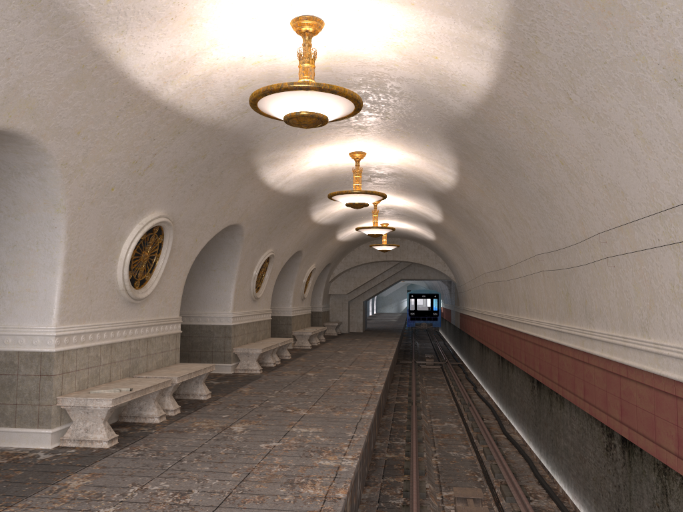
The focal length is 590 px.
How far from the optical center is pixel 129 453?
5.83 metres

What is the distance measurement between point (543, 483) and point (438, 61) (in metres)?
5.84

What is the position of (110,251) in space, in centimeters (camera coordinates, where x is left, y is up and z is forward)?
(271, 5, 693)

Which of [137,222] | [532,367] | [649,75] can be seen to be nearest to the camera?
[649,75]

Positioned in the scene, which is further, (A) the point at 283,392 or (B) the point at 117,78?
(A) the point at 283,392

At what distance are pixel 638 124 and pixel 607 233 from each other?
166cm

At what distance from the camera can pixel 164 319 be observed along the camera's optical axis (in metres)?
8.72

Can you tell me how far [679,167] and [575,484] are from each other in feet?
16.8

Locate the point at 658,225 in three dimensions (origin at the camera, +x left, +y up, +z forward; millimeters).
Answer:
(-2303, 225, 4295)

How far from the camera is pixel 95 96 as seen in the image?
5148 millimetres

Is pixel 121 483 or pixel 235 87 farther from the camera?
pixel 235 87

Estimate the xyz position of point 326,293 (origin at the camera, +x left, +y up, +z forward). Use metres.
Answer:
(0.63, -1.58, 24.77)

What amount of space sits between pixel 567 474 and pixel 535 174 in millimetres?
4119

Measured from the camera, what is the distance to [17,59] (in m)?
4.22

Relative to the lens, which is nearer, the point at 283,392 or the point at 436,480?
the point at 436,480

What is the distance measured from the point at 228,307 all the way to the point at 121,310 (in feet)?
15.2

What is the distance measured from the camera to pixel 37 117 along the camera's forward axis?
4.80 meters

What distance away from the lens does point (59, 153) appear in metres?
5.31

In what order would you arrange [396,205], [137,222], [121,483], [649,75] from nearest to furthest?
[649,75]
[121,483]
[137,222]
[396,205]

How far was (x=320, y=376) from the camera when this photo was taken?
11.7 metres

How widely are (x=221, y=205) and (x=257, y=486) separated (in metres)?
5.42

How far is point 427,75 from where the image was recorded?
19.7ft

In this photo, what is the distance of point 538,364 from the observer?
916 centimetres
